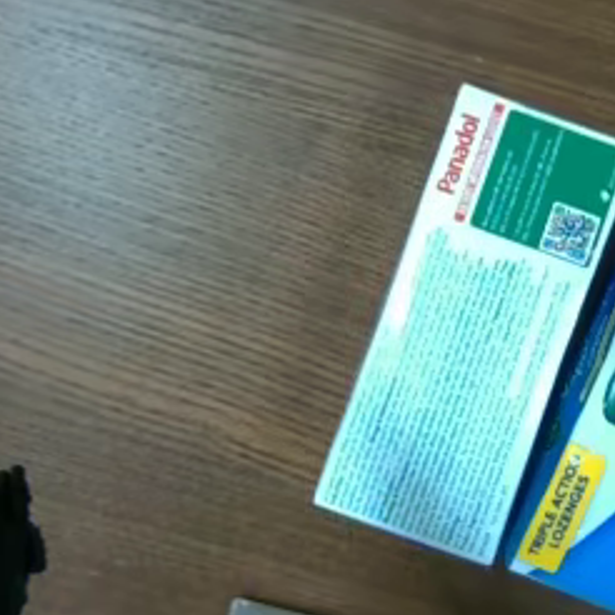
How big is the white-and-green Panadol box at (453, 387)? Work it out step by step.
Real size ≈ 11.8 cm
Edge pixels: (400, 534), (553, 118)
Size in the image = sqrt((553 - 400)^2 + (534 - 118)^2) = 443 px
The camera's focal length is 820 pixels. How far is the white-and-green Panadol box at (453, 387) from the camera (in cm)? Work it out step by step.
Distance from the camera = focal length * real size / size in the image = 820 * 11.8 / 443 = 21.8 cm
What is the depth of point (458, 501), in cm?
21.5
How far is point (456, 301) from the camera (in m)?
0.216
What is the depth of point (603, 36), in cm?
24.7
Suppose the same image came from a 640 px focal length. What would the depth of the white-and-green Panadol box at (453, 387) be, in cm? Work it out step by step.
Distance from the camera = focal length * real size / size in the image = 640 * 11.8 / 443 = 17.0 cm
